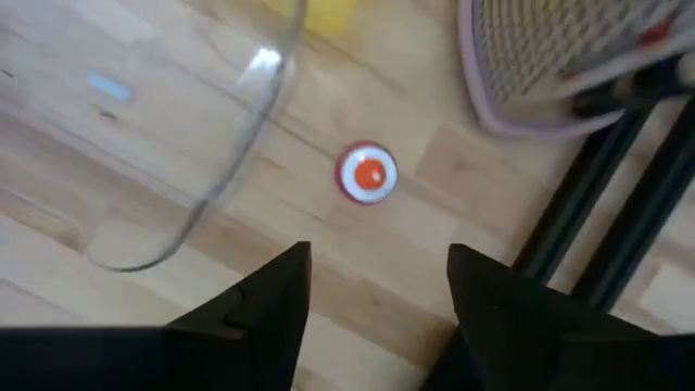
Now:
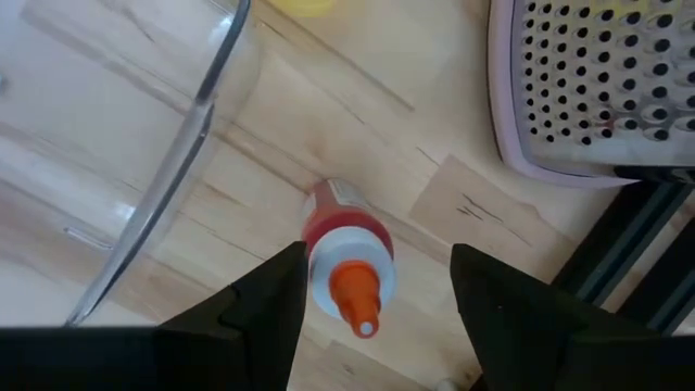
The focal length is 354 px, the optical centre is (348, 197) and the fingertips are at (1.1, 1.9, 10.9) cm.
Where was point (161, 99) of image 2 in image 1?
[233, 99]
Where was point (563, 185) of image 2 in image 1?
[535, 141]
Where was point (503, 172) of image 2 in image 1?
[484, 134]
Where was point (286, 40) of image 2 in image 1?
[315, 52]
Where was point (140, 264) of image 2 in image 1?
[215, 218]
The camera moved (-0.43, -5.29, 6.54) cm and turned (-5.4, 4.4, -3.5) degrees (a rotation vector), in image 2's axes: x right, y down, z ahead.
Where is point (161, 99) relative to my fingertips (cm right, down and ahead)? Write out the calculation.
Same point in image 1: (233, 99)
Lens distortion: small
Corrected for the turn = (233, 99) rotated by (5.4, -4.4, 3.5) degrees = (205, 50)
Disparity in y = 50 - 99 = -49 px
Pixels from centre = 50 - 197 = -147 px
Depth = (focal length · move down - pixels from centre · move ahead) / disparity = (354 · (-5.29) - (-147) · 6.54) / (-49) = (-1872.66 - (-961.38)) / (-49) = -911.28 / (-49) = 18.6 cm
Right of the camera = (x - centre x) · depth / focal length = (161 - 348) · 18.6 / 354 = -9.8 cm
Down from the camera = (y - centre y) · depth / focal length = (99 - 197) · 18.6 / 354 = -5.1 cm
From the fingertips = (right, down, depth) - fingertips = (-9.8, -5.1, 18.6) - (1.1, 1.9, 10.9) = (-10.9, -7.0, 7.7) cm
If I closed now, would that point be between the fingertips? no
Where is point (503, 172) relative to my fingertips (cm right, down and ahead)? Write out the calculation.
Same point in image 1: (484, 134)
Lens distortion: small
Corrected for the turn = (484, 134) rotated by (5.4, -4.4, 3.5) degrees = (461, 109)
Disparity in y = 109 - 172 = -63 px
Pixels from centre = 109 - 197 = -88 px
Depth = (focal length · move down - pixels from centre · move ahead) / disparity = (354 · (-5.29) - (-88) · 6.54) / (-63) = (-1872.66 - (-575.52)) / (-63) = -1297.14 / (-63) = 20.6 cm
Right of the camera = (x - centre x) · depth / focal length = (503 - 348) · 20.6 / 354 = 9.0 cm
Down from the camera = (y - centre y) · depth / focal length = (172 - 197) · 20.6 / 354 = -1.5 cm
From the fingertips = (right, down, depth) - fingertips = (9.0, -1.5, 20.6) - (1.1, 1.9, 10.9) = (7.9, -3.4, 9.7) cm
If I closed now, would that point be between the fingertips? no
